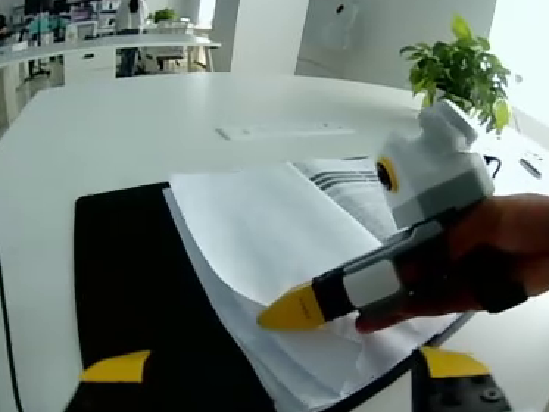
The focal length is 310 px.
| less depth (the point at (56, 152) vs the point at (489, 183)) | point at (489, 183) |
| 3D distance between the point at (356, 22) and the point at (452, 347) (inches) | 134.8 |
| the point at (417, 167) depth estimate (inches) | 7.1 |
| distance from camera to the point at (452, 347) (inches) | 8.6 |
